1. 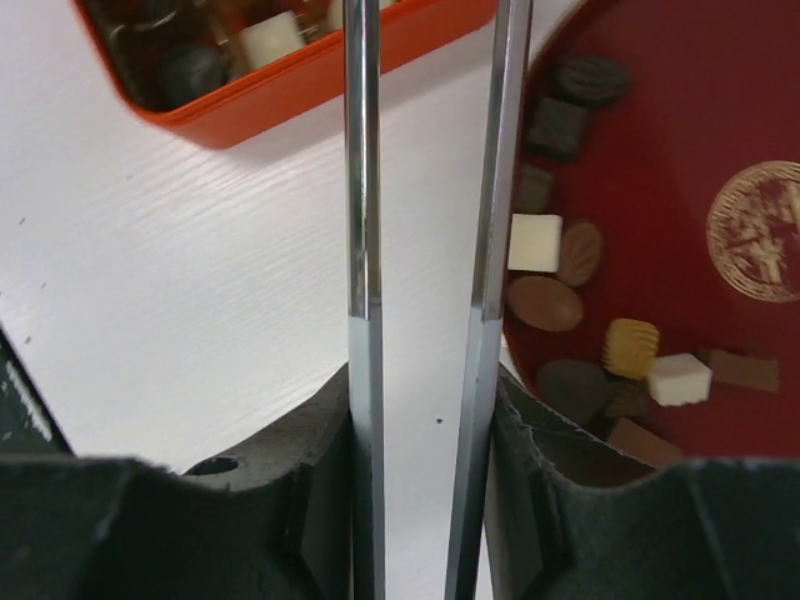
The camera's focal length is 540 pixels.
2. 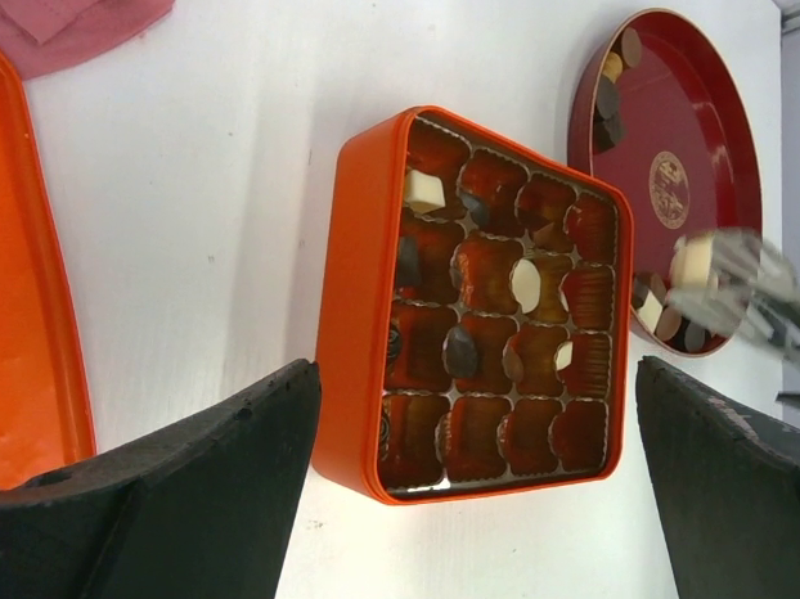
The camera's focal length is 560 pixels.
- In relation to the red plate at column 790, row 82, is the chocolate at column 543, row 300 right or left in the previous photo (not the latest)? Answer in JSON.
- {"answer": "left"}
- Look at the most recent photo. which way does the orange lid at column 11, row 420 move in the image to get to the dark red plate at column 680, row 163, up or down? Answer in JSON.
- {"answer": "up"}
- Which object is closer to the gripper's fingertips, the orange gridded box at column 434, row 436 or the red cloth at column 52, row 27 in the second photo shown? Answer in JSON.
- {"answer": "orange gridded box"}
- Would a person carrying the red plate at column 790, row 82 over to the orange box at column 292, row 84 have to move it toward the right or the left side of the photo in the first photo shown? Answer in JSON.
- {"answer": "left"}
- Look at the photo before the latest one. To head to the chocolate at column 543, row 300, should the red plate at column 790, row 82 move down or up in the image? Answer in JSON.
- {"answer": "down"}
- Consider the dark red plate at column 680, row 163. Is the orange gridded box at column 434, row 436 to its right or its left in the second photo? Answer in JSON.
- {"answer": "left"}
